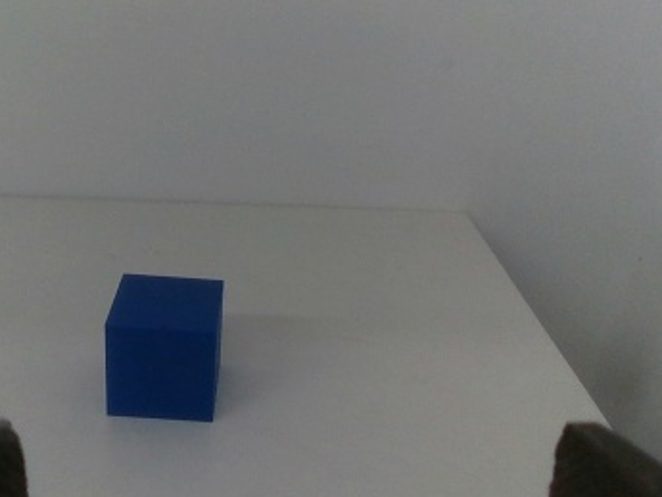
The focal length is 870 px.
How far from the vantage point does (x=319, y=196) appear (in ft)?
2.209

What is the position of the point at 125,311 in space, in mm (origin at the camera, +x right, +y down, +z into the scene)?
(-95, 29, 395)

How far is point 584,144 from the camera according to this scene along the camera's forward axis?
68.5 cm

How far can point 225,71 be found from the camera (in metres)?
0.620

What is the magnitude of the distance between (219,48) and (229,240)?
5.41 inches

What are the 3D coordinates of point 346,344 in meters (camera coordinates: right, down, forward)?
(0.009, 0.054, 0.495)

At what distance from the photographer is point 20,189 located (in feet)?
2.087

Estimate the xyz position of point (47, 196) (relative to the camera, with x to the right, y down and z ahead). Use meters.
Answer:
(-0.214, -0.039, 0.641)

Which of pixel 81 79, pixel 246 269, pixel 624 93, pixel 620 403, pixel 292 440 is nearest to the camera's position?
pixel 292 440

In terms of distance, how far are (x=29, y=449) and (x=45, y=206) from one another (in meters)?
0.281

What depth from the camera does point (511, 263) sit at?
2.374 feet

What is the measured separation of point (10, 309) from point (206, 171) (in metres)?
0.215

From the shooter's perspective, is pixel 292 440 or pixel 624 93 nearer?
pixel 292 440

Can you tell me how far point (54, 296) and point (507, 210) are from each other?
36.6 centimetres

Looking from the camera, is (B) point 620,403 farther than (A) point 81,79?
Yes

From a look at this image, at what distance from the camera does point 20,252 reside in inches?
21.44

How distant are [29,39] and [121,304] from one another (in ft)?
0.914

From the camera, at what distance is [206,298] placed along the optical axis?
0.418 metres

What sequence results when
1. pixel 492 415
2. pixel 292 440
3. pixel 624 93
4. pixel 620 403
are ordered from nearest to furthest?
1. pixel 292 440
2. pixel 492 415
3. pixel 624 93
4. pixel 620 403

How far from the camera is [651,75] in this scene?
667 millimetres

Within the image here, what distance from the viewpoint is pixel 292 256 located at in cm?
59.0

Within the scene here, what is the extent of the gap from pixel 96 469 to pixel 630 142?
1.607ft

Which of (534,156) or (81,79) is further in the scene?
(534,156)
